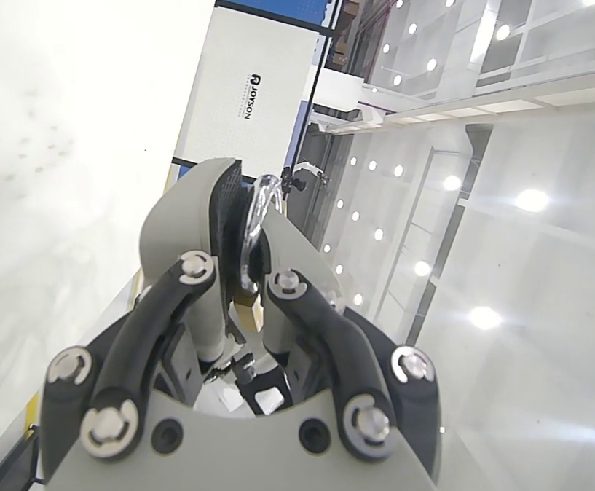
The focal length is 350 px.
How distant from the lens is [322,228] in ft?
31.903

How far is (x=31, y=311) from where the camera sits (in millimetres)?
283

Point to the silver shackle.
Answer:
[261,205]

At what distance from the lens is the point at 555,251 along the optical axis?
648.0cm

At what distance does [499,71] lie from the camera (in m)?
6.540

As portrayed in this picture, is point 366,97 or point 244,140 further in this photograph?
point 366,97

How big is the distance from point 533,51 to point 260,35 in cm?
558.5

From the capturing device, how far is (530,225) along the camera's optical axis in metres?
6.904

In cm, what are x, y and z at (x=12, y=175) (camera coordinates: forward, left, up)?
(18.9, 17.7, 4.2)

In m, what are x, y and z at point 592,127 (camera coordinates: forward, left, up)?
(5.691, -4.693, 1.860)

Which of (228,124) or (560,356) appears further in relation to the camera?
(560,356)

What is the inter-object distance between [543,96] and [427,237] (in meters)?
3.696

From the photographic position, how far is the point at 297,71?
288.5 centimetres

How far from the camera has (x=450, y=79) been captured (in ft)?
23.897

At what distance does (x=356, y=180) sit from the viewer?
9.258 m

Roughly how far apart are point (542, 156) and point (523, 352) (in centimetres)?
352.0

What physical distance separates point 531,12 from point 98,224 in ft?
26.236

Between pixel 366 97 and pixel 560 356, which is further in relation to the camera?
pixel 366 97
